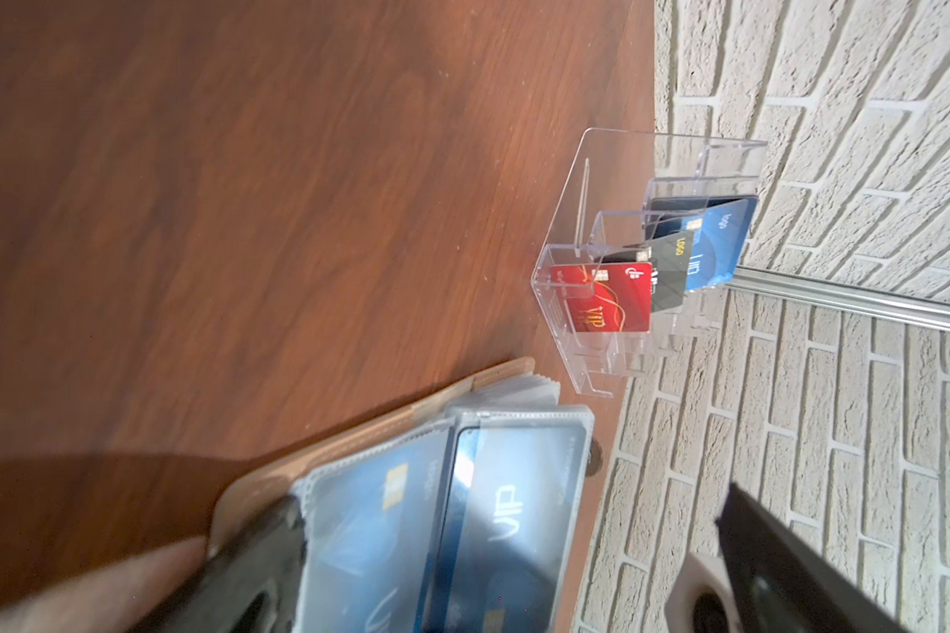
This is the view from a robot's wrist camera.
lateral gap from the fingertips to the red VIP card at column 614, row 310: right by 0.062 m
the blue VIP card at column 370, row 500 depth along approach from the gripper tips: 0.015 m
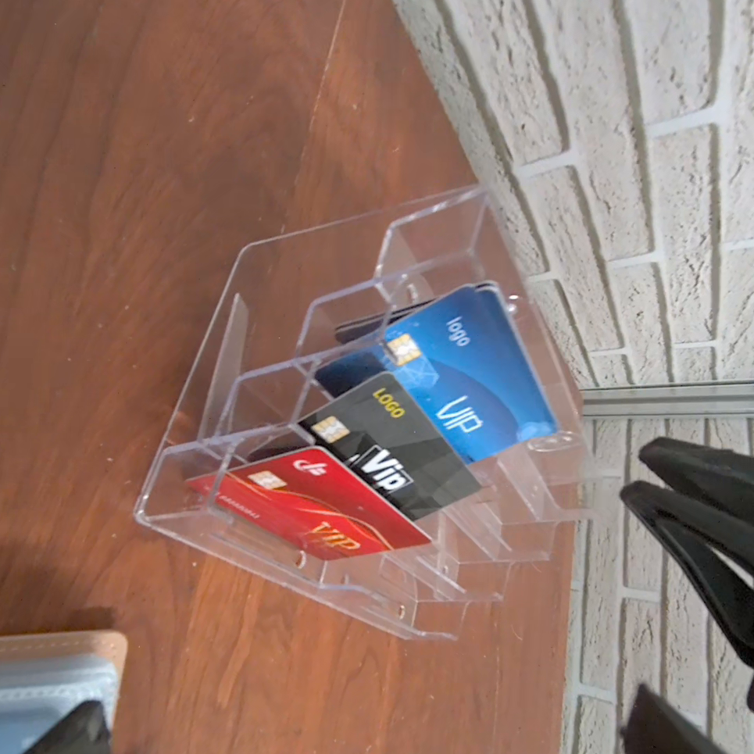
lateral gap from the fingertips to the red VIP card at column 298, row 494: left by 0.025 m
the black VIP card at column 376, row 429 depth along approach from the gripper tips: 0.089 m
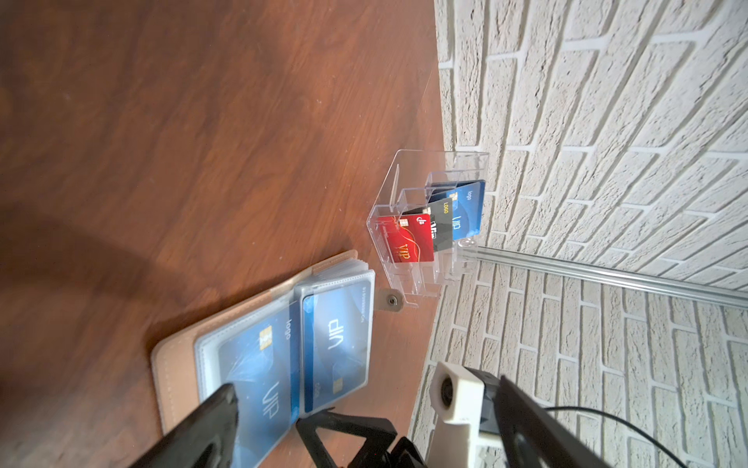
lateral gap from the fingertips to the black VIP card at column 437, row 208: right by 0.074 m
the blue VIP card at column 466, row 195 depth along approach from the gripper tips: 0.209 m
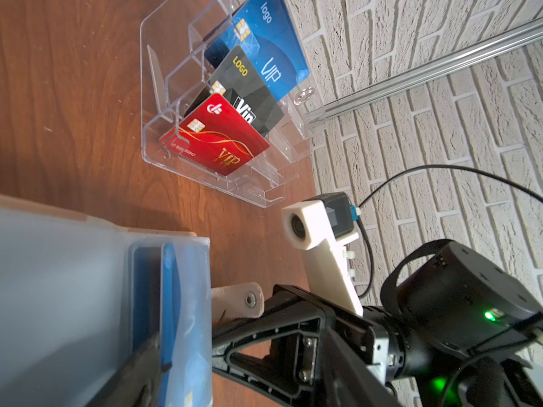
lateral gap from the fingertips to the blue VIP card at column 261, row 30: right by 0.013 m
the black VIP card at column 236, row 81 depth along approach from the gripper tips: 0.119 m
